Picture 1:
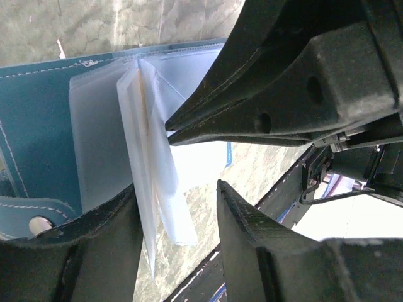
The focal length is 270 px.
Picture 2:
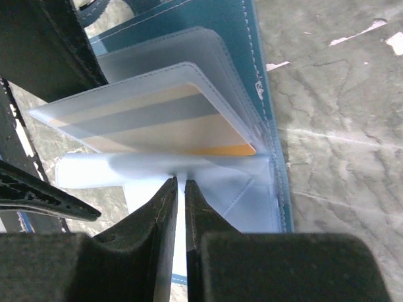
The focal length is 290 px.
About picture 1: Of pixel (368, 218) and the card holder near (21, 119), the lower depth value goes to the card holder near (21, 119).
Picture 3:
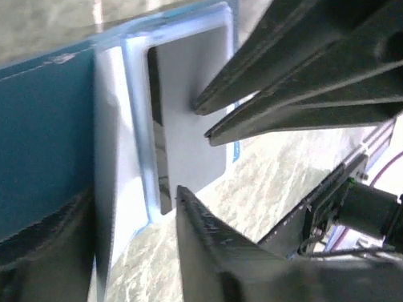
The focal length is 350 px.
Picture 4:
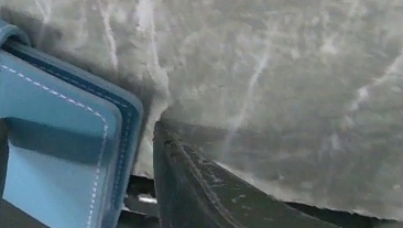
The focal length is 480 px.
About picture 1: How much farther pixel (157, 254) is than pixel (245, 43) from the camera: 4.5in.
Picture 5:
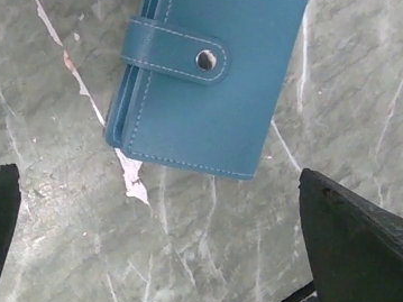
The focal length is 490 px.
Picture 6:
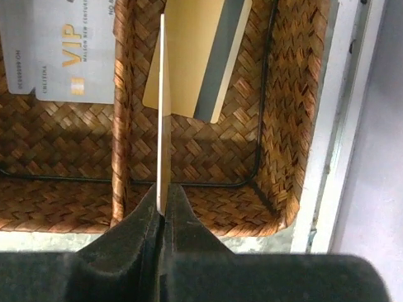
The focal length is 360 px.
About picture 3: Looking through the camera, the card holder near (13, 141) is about 4.4in away.
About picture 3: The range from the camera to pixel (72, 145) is 5.2in.
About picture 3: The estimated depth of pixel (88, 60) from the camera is 5.0in.
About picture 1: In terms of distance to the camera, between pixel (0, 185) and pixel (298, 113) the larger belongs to pixel (0, 185).
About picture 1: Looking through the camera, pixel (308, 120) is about 3.0in away.
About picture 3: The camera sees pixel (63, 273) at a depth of 3.2in.
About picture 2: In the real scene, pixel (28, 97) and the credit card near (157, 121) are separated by 6.5in, point to point.
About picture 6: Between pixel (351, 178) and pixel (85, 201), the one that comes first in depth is pixel (85, 201).
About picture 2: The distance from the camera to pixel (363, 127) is 4.4in.
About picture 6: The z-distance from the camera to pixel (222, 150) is 10.1in.
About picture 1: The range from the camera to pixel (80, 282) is 2.4in.
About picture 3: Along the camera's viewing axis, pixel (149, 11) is 5.8in out.
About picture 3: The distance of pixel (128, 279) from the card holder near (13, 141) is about 4.4in.
